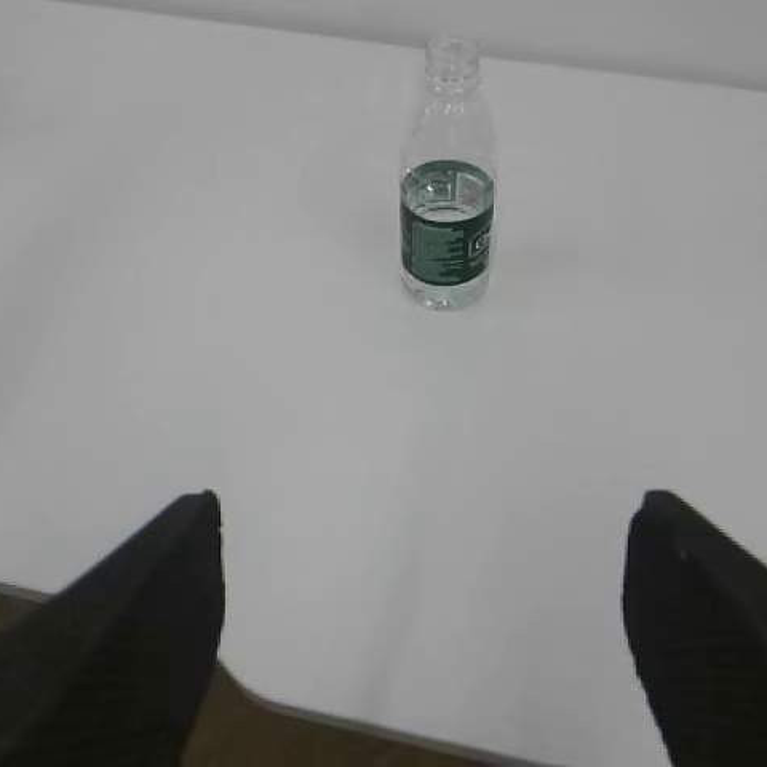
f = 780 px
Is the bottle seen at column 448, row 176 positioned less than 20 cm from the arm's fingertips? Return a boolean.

false

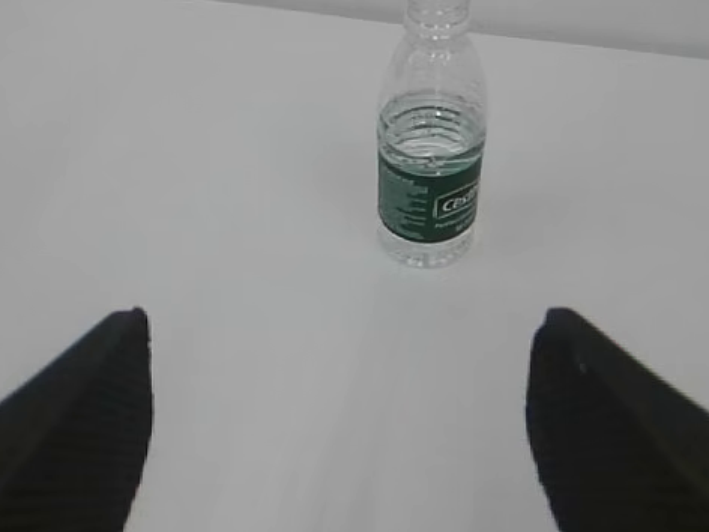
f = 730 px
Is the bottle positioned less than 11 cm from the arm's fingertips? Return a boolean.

false

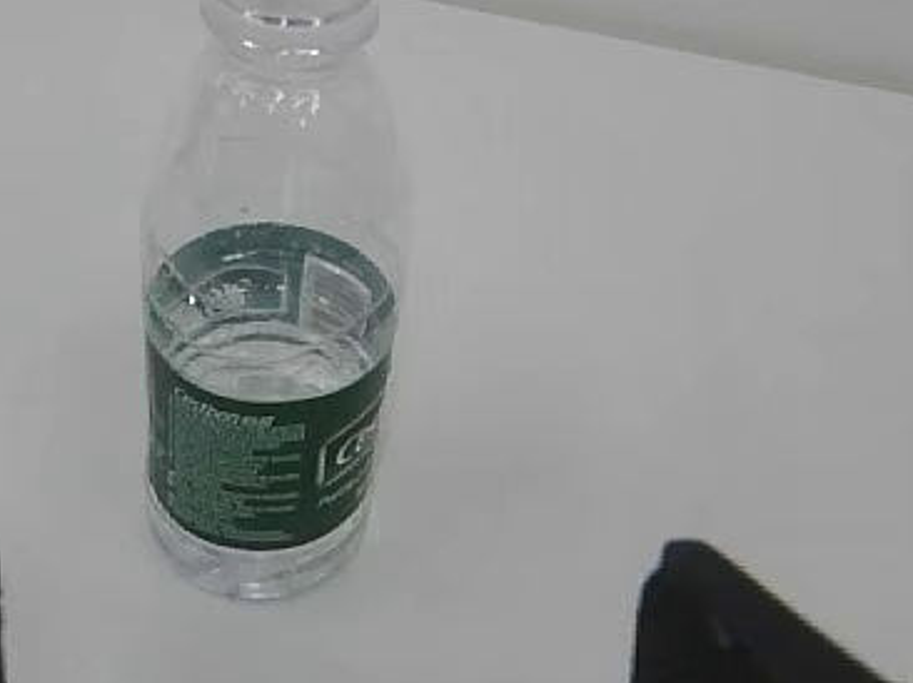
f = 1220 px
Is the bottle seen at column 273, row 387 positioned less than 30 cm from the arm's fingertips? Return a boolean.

true

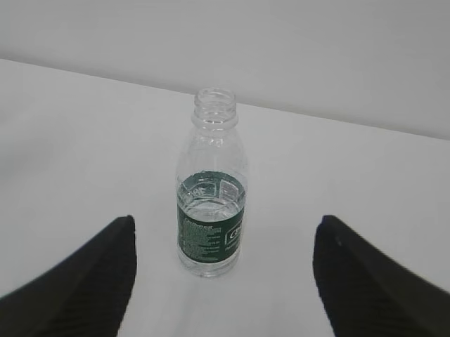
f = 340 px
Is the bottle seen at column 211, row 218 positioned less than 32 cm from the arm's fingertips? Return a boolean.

true

